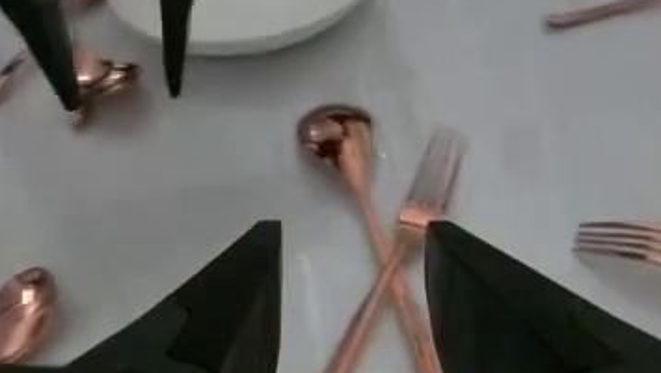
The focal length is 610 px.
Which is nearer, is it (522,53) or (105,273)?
(105,273)

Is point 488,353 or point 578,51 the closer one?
point 488,353

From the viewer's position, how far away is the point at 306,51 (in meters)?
0.384

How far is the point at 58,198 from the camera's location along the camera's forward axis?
1.064 ft

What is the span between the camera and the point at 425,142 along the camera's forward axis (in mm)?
332

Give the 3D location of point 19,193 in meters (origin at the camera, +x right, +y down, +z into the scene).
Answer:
(-0.174, 0.004, 0.327)

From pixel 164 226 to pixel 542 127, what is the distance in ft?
0.686

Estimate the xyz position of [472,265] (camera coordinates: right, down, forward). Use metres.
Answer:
(0.020, 0.011, 0.086)

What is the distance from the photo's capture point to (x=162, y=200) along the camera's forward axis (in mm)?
320

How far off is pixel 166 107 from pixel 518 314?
32.1 centimetres

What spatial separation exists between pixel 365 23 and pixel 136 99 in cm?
15.8

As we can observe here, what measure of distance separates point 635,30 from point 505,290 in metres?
0.355

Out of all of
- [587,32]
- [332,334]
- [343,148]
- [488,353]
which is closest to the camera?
[488,353]

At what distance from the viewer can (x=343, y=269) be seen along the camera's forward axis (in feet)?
0.947

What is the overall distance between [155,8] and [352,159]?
0.633 ft

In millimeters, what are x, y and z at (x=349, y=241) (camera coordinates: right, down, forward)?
(9, 26, 298)

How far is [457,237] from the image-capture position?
3.86 inches

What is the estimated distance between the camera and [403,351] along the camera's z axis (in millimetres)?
263

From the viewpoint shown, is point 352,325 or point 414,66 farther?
point 414,66

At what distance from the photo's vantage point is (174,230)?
1.009 ft

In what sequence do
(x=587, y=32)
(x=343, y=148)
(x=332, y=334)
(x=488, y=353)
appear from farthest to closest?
(x=587, y=32)
(x=343, y=148)
(x=332, y=334)
(x=488, y=353)

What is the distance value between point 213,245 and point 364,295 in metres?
0.079

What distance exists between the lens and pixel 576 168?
0.314 metres
